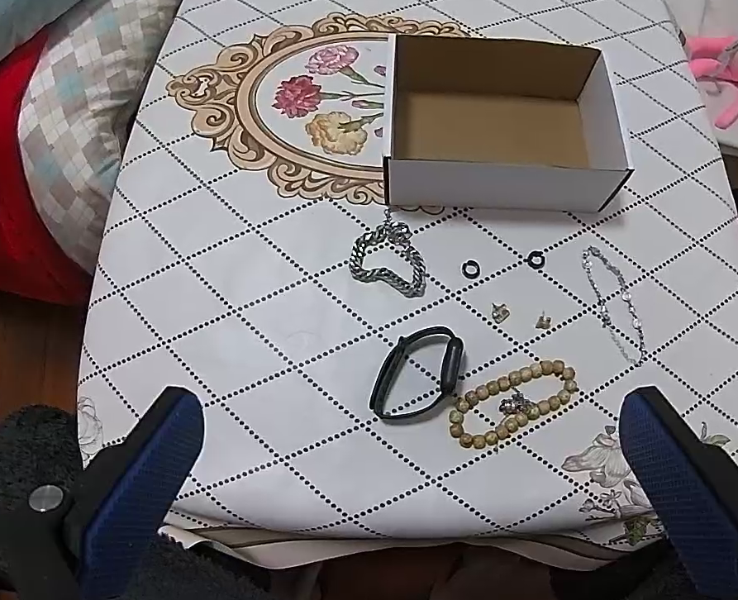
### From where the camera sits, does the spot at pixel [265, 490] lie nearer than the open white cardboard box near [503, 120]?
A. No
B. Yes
B

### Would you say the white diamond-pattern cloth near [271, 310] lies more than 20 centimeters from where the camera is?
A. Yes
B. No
A

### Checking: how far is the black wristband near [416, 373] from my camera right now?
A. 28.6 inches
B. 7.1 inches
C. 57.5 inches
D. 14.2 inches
D

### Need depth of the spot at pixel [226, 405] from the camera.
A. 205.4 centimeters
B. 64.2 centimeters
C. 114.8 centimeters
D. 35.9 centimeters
D

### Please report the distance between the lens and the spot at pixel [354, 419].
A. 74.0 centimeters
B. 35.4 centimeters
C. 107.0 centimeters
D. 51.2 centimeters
B

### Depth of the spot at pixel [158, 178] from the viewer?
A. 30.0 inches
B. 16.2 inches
B

